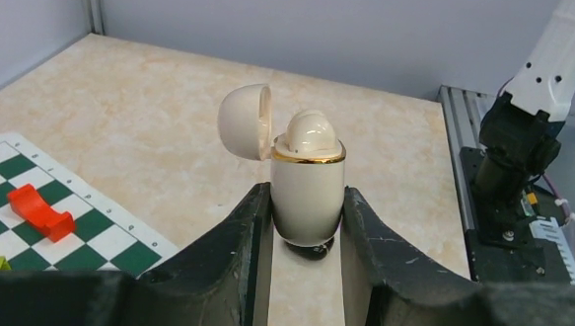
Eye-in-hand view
> As seen in the photo, which lies farther from the camera: the surface at (162,42) or the surface at (412,129)?
the surface at (162,42)
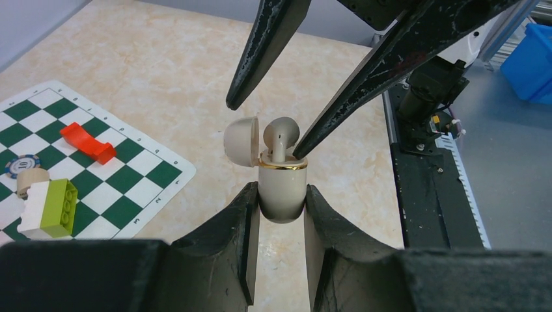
> As seen in the photo, which lies farther from the camera: the surface at (483,60) or the surface at (129,101)?
the surface at (483,60)
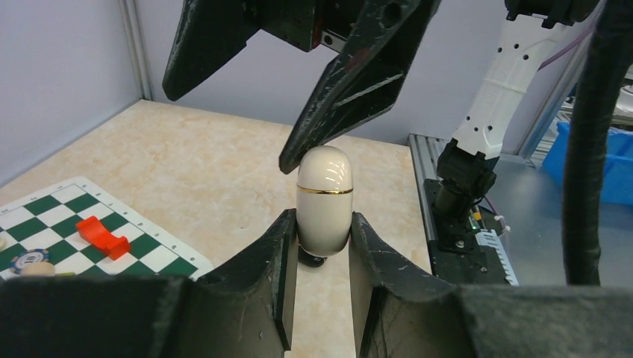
> As seen in the photo, which lies farther from the camera: the surface at (151,121) or the surface at (105,206)?
the surface at (151,121)
